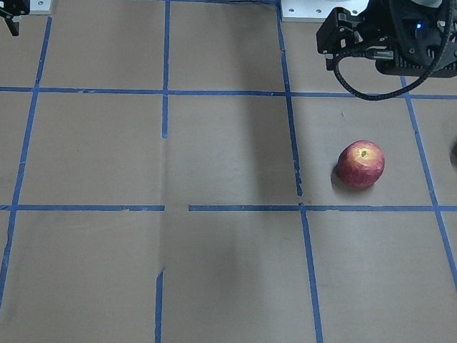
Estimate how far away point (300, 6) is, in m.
1.083
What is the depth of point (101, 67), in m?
0.995
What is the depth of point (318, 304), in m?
0.784
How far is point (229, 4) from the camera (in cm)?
109.1
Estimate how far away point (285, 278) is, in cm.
80.2
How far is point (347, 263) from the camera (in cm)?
82.4
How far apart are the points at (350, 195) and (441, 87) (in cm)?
32.2
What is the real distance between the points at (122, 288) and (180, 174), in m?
0.215
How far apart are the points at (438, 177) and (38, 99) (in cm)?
75.4
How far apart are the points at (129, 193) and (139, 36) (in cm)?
35.0
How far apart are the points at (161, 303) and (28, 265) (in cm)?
22.1
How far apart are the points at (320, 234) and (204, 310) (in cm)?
23.1
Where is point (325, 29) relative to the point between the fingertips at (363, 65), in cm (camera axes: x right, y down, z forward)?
-6.7, -3.3, -6.9
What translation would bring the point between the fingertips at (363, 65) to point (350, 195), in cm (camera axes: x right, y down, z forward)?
4.9, 19.8, 22.5
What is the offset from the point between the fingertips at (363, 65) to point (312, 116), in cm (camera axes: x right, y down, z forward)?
-0.1, 5.6, 30.1
